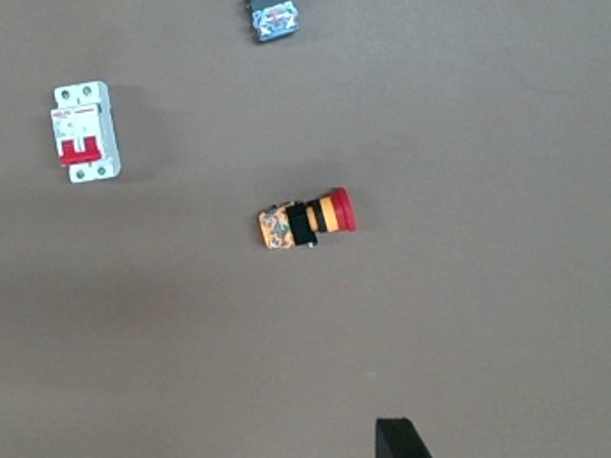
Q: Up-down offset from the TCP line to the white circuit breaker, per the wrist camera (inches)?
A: 2.7 in up
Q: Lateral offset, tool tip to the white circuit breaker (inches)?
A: 3.6 in left
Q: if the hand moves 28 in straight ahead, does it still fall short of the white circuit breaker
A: nope
